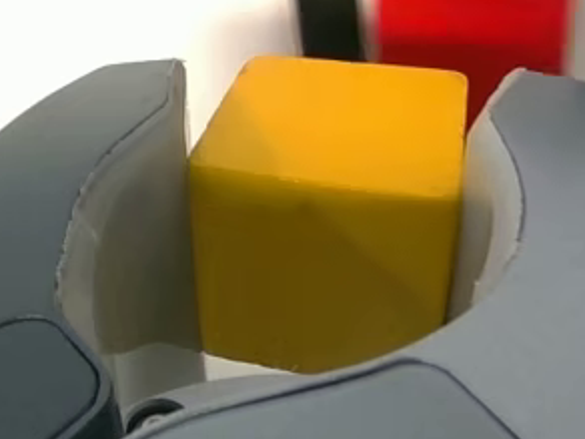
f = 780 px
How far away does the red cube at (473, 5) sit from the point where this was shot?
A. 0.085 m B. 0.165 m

B.

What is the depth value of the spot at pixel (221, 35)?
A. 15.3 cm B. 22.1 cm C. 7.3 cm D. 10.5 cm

B.

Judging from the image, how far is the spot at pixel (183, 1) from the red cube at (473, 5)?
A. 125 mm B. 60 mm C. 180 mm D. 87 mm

D.

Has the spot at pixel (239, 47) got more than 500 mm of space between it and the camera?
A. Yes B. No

B.

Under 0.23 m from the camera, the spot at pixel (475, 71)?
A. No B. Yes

B.

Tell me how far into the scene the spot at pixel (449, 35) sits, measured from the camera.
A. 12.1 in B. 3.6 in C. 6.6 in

C.

